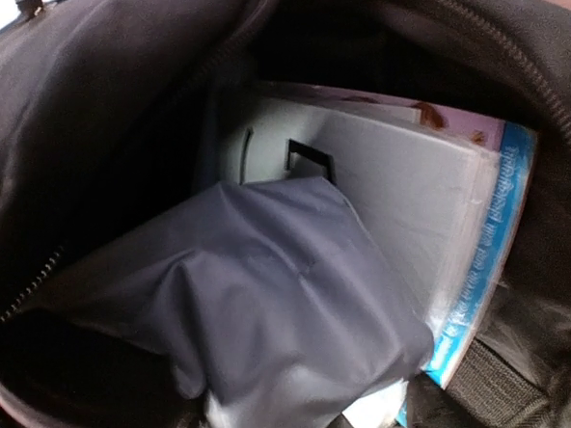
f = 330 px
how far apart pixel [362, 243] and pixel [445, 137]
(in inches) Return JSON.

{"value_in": 1.6}

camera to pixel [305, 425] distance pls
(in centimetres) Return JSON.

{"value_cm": 7.8}

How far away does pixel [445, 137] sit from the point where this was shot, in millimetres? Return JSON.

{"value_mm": 87}

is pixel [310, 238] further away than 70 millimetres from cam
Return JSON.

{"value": true}

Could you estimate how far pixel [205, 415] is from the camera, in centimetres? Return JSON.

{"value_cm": 7.6}

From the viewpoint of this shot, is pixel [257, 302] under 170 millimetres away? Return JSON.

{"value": true}

